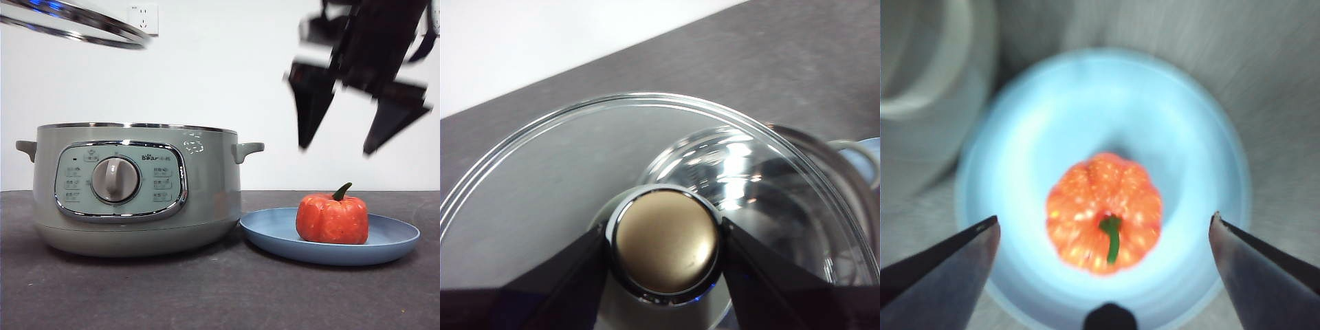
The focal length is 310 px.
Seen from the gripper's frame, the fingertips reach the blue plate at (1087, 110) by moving 0.5 inches to the left, 1.0 inches up and 4.8 inches forward.
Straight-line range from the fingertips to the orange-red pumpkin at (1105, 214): 1.9 inches.
